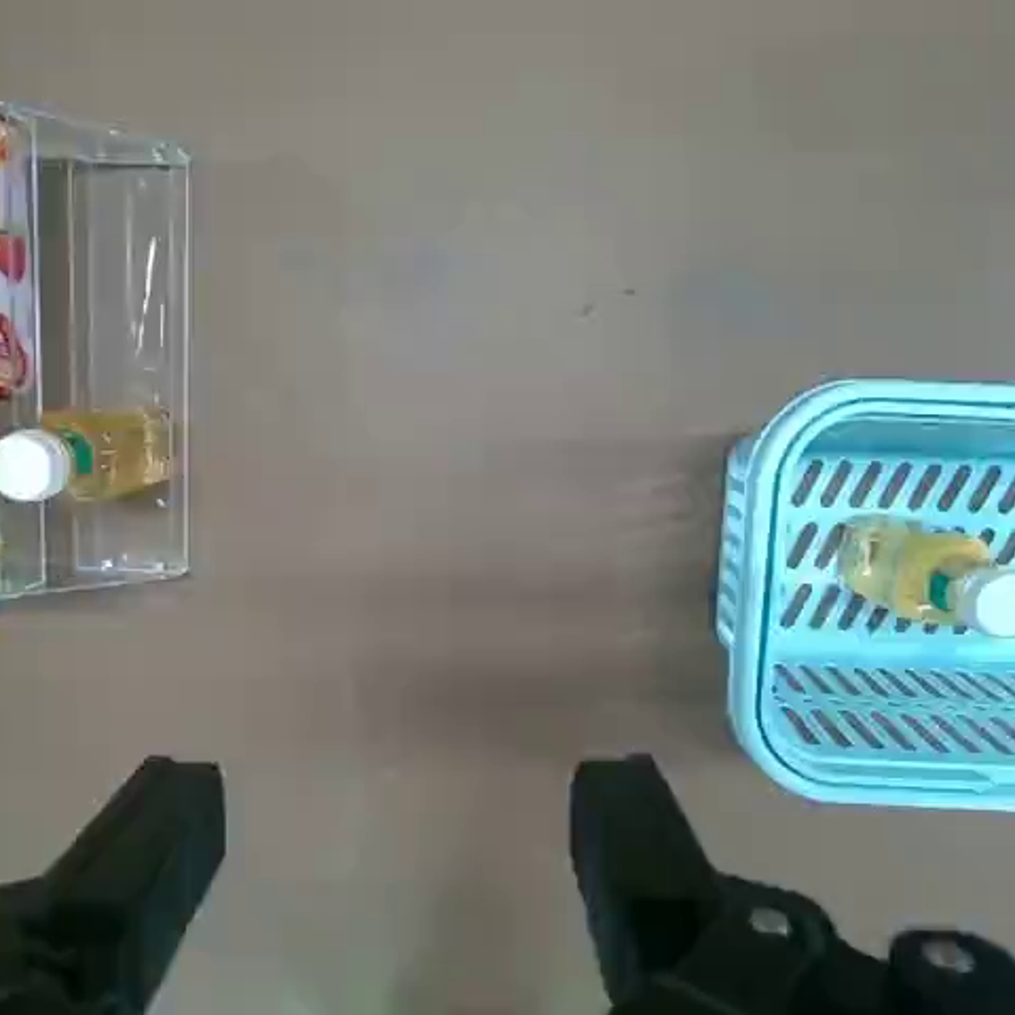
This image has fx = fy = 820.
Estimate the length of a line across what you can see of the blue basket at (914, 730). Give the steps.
Actual size ≈ 23.2 cm
Edges: (916, 806), (931, 381)
Size in pixels = √((931 - 916)² + (806 - 381)²) = 425 px
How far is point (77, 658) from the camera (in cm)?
65.1
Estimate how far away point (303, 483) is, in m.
0.62
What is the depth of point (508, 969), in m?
0.67
